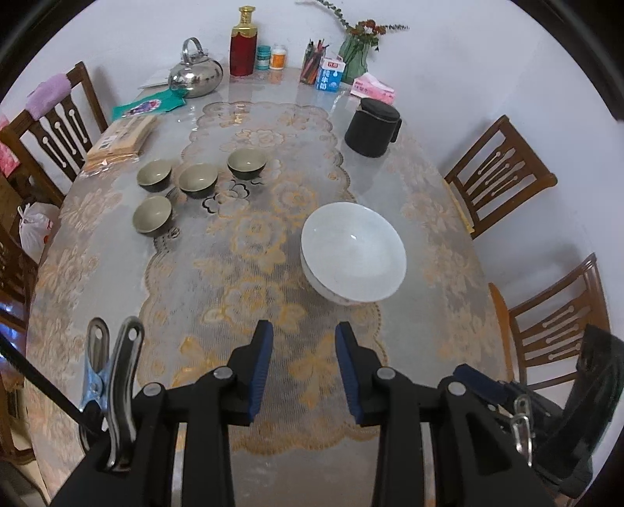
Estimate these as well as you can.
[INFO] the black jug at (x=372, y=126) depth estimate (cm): 37.5
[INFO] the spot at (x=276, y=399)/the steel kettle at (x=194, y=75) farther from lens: steel kettle at (x=194, y=75)
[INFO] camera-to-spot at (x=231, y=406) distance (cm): 6.4
